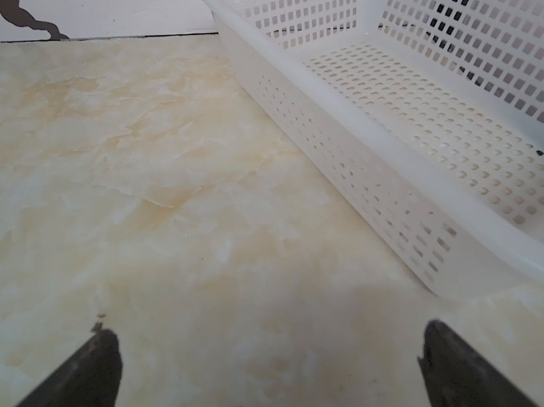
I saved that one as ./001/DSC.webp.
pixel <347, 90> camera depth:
13.5 inches
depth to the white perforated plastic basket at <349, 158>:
8.0 inches
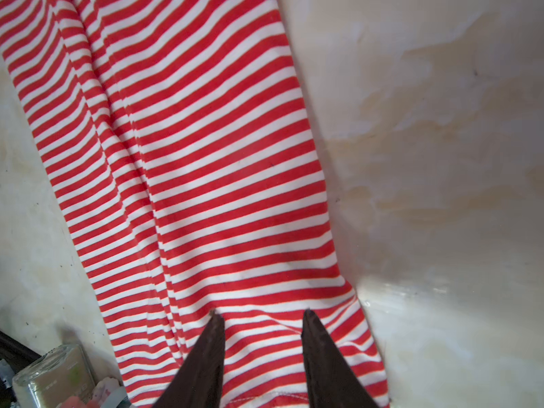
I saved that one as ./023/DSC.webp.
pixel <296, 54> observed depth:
4.1 inches
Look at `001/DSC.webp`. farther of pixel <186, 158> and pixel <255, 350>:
pixel <186, 158>
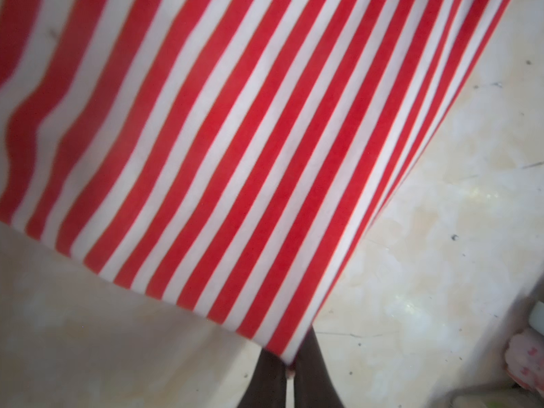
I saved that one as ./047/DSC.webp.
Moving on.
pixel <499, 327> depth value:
5.6 inches
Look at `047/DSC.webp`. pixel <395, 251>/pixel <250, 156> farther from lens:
pixel <395, 251>
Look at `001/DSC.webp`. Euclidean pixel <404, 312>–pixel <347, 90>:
8.6 inches
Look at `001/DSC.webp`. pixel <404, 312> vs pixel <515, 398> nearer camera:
pixel <515, 398>
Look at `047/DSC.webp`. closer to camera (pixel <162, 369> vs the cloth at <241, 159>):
the cloth at <241, 159>
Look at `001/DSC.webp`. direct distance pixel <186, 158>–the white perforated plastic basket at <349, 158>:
5.7 inches
